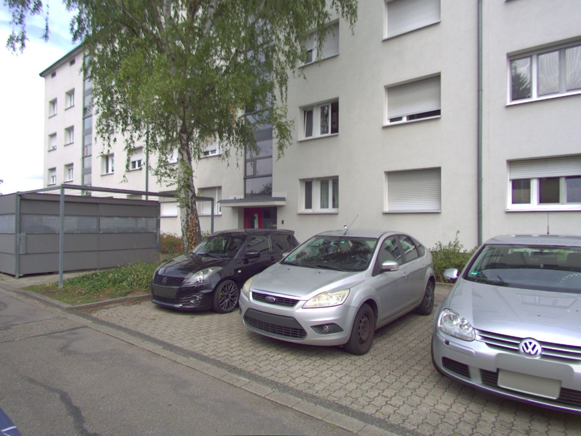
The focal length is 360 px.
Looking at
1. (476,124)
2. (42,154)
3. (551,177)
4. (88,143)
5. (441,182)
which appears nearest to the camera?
(551,177)

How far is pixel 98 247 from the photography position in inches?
438

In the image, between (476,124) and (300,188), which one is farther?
(300,188)

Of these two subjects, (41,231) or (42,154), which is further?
(42,154)

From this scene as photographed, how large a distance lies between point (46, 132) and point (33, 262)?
2517 centimetres

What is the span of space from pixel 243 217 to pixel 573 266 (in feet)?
40.7

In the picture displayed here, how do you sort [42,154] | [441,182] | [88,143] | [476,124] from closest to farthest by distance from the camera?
[476,124]
[441,182]
[88,143]
[42,154]

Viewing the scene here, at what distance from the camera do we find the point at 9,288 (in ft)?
27.0

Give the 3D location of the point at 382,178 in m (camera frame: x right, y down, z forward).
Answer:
(2.98, -1.26, 12.05)

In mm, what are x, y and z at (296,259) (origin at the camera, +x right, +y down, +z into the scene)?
(90, 649, 5799)

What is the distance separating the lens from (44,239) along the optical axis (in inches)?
390

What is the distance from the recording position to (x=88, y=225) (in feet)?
36.0

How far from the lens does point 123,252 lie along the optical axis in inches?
466

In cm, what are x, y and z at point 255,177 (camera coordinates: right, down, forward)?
(-150, -166, 1528)

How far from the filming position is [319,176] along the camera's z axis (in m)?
13.4

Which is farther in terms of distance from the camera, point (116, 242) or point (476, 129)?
point (116, 242)

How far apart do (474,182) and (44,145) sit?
32.8 metres

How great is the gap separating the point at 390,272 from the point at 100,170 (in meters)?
23.6

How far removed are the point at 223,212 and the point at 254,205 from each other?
2644 mm

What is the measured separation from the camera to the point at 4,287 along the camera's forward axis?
8.45 metres

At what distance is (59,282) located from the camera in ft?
30.1

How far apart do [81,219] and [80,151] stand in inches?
702

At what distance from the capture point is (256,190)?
17.0m
